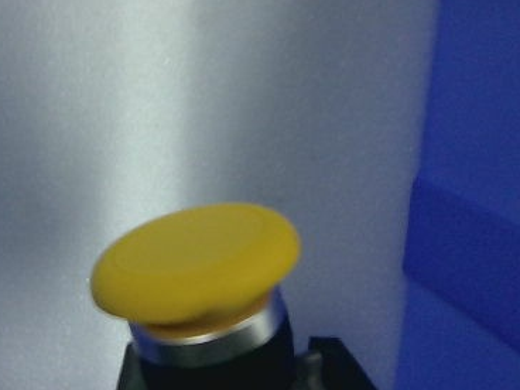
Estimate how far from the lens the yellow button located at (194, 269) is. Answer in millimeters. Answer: The depth is 128 mm.
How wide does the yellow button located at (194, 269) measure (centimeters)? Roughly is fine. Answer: That'd be about 4 cm.
